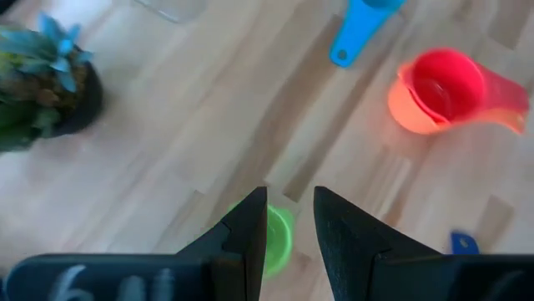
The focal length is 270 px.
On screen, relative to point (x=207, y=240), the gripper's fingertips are higher.
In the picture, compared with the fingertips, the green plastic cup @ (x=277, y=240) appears lower.
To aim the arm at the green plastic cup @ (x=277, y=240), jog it 0 inches left and 4 inches down.
